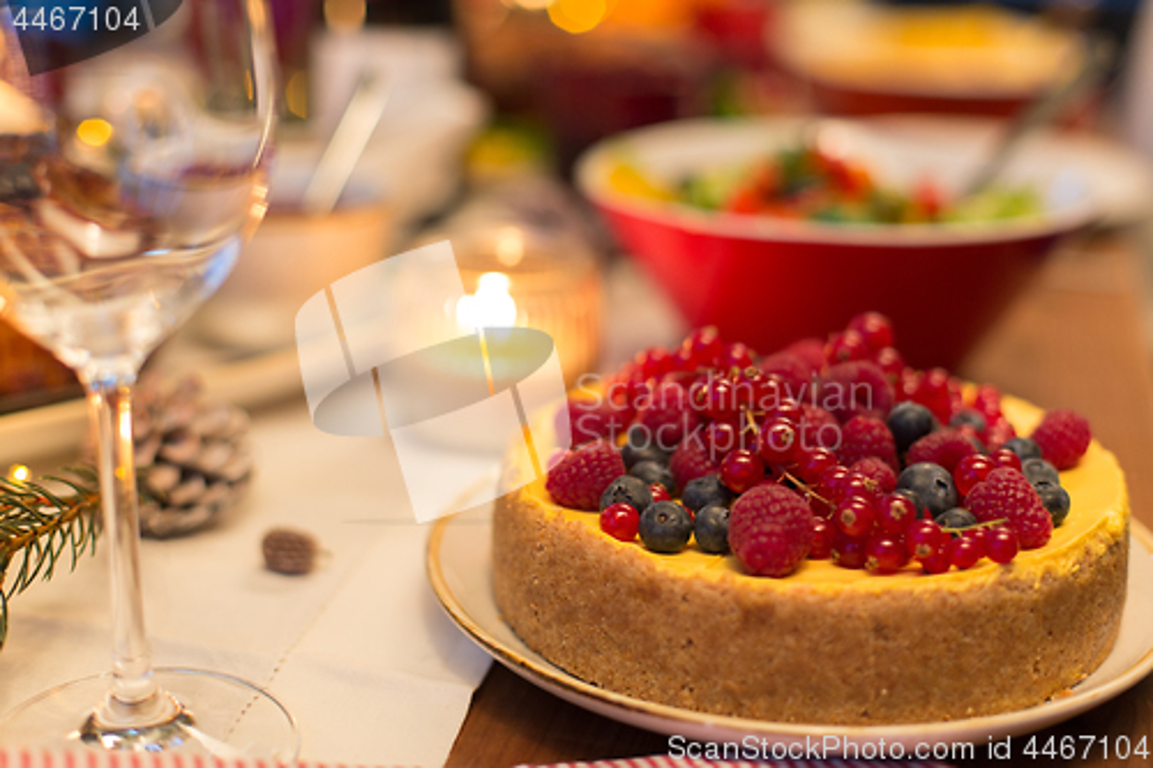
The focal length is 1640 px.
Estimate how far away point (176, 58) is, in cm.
49.1
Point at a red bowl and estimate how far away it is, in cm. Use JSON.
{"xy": [826, 257], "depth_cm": 76.7}
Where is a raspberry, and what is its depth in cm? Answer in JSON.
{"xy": [1013, 506], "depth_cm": 52.4}
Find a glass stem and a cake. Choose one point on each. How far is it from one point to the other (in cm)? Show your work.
Glass stem: at (123, 550), depth: about 49.1 cm
Cake: at (817, 614), depth: about 50.2 cm
Difference across the image: about 21.1 cm
Depth difference = 50.2 - 49.1 = 1.1 cm
Straight-line distance = sqrt(difference across the image^2 + depth difference^2) = sqrt(21.1^2 + 1.1^2) = 21.1 cm
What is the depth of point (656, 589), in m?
0.52
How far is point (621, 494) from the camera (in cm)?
54.2
